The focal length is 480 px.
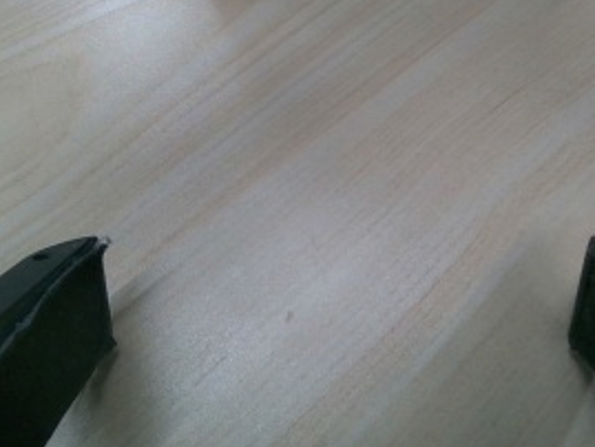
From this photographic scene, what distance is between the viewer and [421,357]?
0.320 feet

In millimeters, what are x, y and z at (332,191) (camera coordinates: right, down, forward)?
(8, -8, 115)

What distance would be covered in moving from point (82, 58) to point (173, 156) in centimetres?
4.4

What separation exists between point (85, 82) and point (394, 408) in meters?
0.112

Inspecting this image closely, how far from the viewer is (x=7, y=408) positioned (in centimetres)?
6.0

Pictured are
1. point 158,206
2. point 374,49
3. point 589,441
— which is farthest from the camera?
point 374,49

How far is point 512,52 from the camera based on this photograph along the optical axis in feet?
0.444

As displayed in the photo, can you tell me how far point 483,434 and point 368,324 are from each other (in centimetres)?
3.0

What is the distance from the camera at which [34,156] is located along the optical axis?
0.118m

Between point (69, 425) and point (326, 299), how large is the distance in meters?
0.056

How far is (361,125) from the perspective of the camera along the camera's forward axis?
12.3 cm

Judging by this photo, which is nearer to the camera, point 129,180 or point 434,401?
point 434,401

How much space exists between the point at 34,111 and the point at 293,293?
0.084m

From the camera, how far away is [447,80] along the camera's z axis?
13.1 centimetres

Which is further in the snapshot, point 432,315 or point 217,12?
point 217,12

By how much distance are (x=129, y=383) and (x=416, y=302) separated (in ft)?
0.201

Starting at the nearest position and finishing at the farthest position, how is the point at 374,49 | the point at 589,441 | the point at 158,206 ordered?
the point at 589,441 < the point at 158,206 < the point at 374,49

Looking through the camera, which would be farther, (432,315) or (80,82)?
(80,82)

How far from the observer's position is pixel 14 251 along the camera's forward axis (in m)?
0.107

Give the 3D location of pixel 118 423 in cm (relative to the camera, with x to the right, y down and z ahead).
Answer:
(-3.4, 3.8, 9.1)

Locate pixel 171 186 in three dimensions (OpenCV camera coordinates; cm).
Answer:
(-3.0, -0.9, 11.4)

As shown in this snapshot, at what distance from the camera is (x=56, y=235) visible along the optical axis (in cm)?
10.9

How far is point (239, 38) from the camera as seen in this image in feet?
0.448
